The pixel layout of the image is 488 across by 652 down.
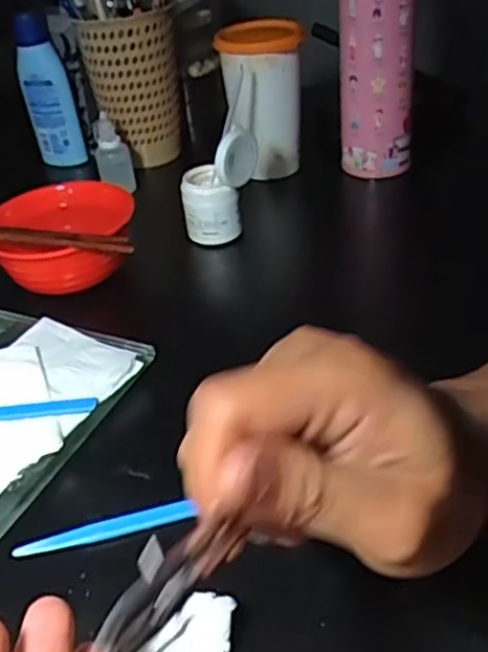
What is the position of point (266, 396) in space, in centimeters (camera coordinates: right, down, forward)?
(0.6, 2.0, 20.4)

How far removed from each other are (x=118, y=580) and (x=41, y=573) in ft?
0.124

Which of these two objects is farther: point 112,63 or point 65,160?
point 65,160

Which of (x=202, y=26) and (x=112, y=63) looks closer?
(x=112, y=63)

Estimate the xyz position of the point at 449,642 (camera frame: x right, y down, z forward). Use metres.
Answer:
(0.081, 0.123, 0.282)

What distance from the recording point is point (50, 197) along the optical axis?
1.772ft

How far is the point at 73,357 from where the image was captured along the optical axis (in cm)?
43.2

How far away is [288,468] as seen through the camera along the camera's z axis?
0.666 ft

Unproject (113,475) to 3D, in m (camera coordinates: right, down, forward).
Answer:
(-0.069, 0.078, 0.374)

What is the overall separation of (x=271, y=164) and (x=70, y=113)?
206 mm

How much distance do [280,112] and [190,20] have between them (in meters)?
0.160

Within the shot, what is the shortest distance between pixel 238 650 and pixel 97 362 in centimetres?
19.8

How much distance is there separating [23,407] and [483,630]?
0.843 ft

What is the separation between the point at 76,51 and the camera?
2.125 ft

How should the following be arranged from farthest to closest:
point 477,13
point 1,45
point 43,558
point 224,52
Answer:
1. point 477,13
2. point 1,45
3. point 224,52
4. point 43,558

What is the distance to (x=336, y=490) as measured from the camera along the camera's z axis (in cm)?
20.7

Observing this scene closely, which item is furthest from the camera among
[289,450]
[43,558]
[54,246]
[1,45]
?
[1,45]

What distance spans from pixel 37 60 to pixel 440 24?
1.916 ft

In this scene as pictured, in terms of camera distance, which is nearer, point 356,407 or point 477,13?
point 356,407

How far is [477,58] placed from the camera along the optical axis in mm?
1055

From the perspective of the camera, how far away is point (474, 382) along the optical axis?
288 millimetres

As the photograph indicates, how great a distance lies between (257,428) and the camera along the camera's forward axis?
0.202 metres

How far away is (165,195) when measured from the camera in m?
0.680
